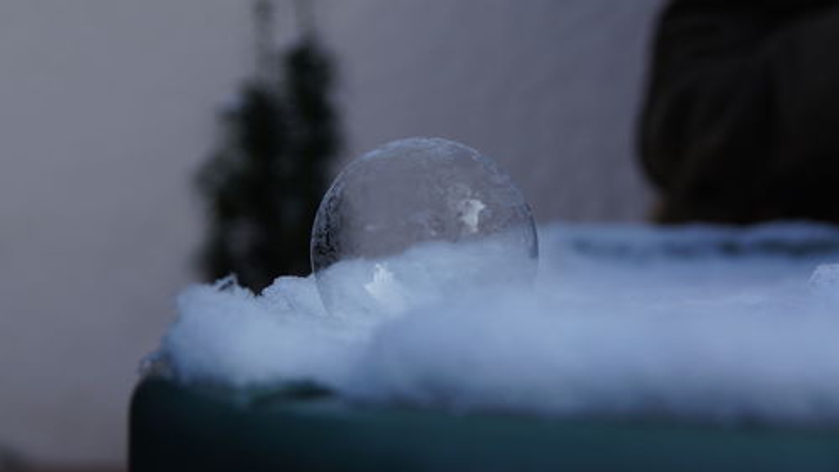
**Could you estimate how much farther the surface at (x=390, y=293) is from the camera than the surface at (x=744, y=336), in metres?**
0.079 meters.

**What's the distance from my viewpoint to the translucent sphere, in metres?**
0.332 meters.

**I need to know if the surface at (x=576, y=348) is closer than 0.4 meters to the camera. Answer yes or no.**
Yes.

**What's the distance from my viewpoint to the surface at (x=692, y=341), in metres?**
0.235 meters.

